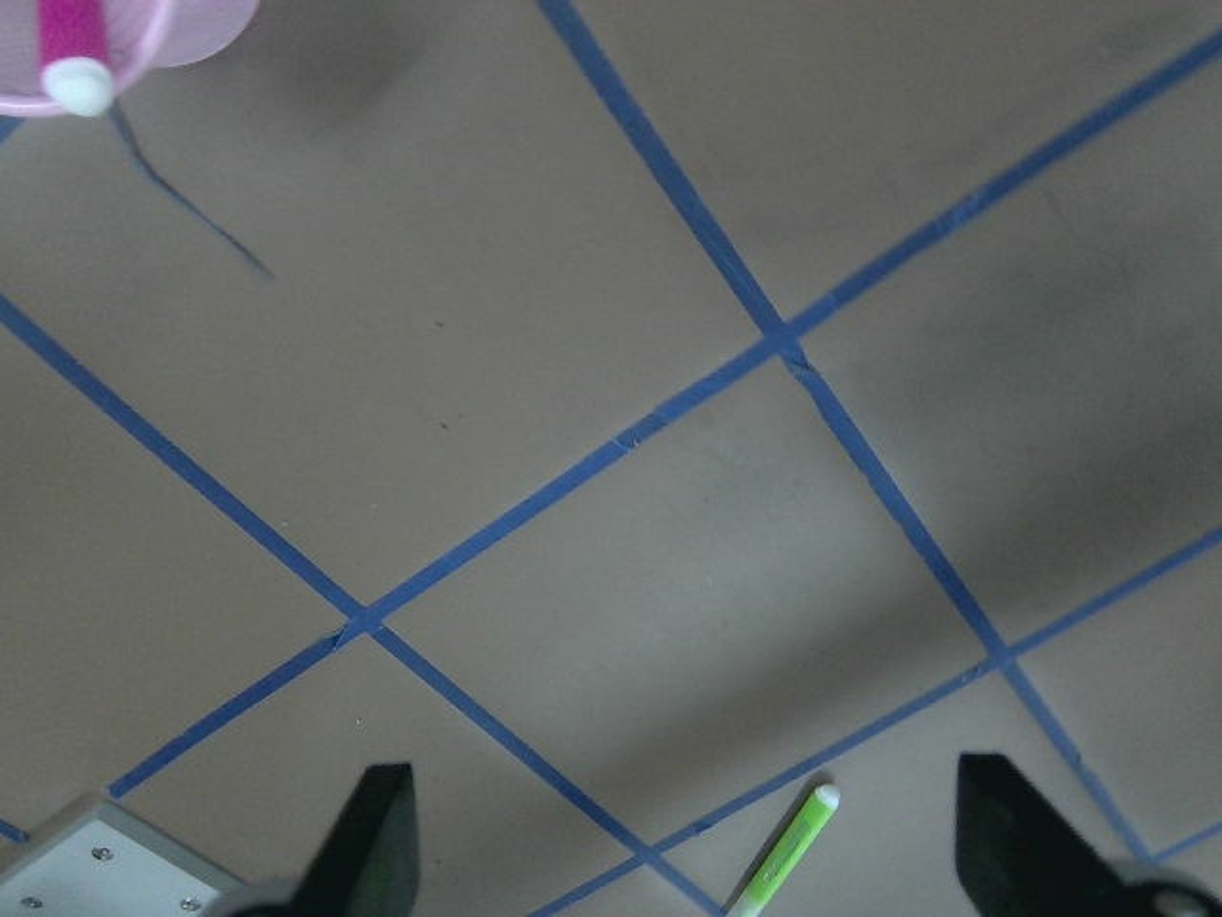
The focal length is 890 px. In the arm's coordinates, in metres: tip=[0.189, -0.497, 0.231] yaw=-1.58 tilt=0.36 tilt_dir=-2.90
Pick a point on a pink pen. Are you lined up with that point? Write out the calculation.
Pink pen: at (79, 81)
Spot straight below the gripper: (587, 345)
Error right in the image ≈ -0.126 m
Error up in the image ≈ 0.114 m
Image right, in the arm's axes = (cos(yaw), sin(yaw)) = (cos(-1.58), sin(-1.58)) = (-0.009, -1.000)
Image up, in the arm's axes = (-sin(yaw), cos(yaw)) = (1.000, -0.009)
Move = error right * image right + error up * image up = -0.126 * (-0.009, -1.000) + 0.114 * (1.000, -0.009) = (0.115, 0.125) m
New position = tip + move = (0.189, -0.497) + (0.115, 0.125) = (0.304, -0.372) m
Distance to move = sqrt(0.115^2 + 0.125^2) = 0.170 m
Lined up (within 0.02 m)? 0.170 >= 0.02, so no
